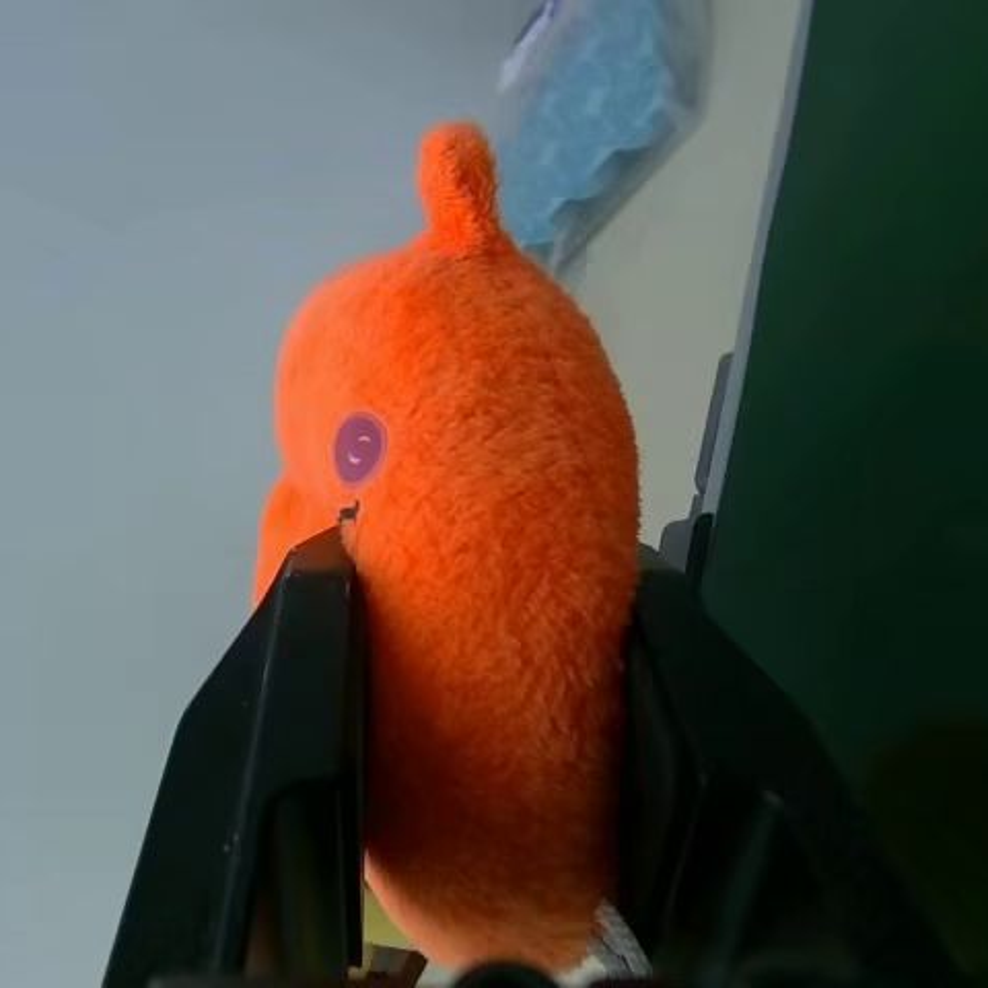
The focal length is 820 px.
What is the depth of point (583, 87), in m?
0.51
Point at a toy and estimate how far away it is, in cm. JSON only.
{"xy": [451, 412], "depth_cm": 7.8}
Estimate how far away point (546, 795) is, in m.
0.07
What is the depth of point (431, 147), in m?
0.10
